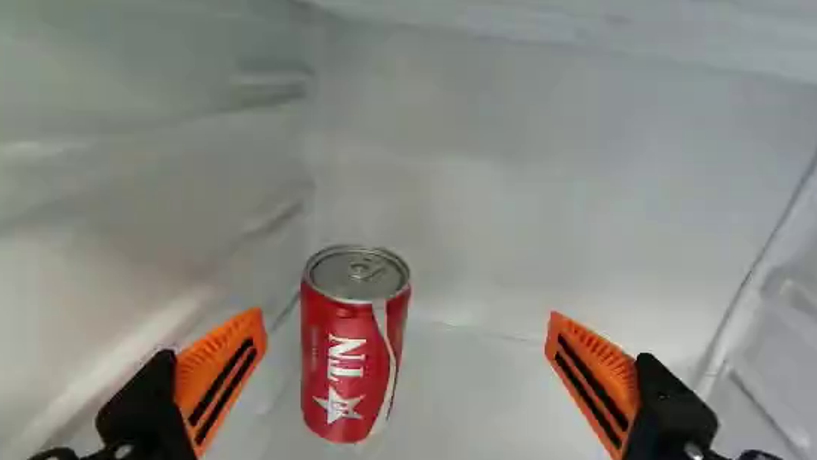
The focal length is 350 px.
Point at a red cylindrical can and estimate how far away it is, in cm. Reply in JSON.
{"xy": [354, 358], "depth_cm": 17.5}
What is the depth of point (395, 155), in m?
0.28
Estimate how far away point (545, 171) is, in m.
0.27
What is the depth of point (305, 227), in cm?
30.6
